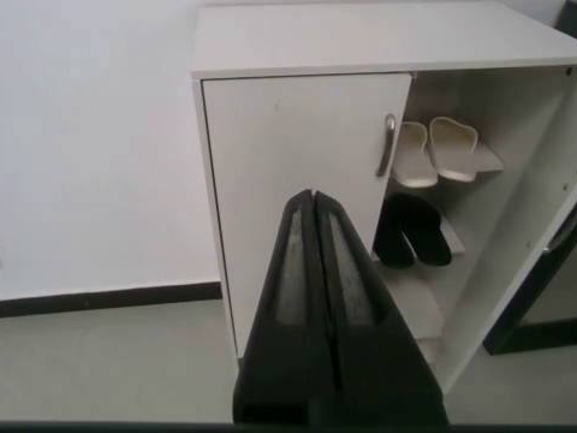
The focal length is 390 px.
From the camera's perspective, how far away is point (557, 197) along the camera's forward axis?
620 mm

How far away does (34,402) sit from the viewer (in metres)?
0.961

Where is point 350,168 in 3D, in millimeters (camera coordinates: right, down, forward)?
(89, -68, 571)

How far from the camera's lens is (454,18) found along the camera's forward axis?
629mm

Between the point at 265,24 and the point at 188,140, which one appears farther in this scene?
the point at 188,140

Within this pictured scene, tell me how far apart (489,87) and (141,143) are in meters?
0.709

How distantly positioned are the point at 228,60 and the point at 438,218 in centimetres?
63.6

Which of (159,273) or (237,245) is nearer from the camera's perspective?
(237,245)

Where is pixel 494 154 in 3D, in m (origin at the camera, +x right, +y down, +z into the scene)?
(0.395, -0.118, 0.756)

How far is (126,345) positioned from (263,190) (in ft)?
2.503

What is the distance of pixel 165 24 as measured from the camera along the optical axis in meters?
0.684

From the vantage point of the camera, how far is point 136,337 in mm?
1090

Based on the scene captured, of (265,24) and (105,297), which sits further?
(105,297)

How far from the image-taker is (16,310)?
109.8 centimetres

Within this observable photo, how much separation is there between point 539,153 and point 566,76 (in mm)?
123

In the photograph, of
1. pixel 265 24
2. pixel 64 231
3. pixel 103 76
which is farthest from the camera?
pixel 64 231

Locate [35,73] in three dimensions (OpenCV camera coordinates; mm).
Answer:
(-463, -261, 706)

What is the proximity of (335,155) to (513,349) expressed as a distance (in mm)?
958

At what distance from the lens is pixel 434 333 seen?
3.210ft

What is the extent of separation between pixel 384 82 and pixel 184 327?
2.943ft

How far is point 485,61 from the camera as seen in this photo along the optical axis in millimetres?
498

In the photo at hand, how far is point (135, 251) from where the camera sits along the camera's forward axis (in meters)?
1.029

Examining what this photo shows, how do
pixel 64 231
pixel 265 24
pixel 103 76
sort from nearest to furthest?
1. pixel 265 24
2. pixel 103 76
3. pixel 64 231
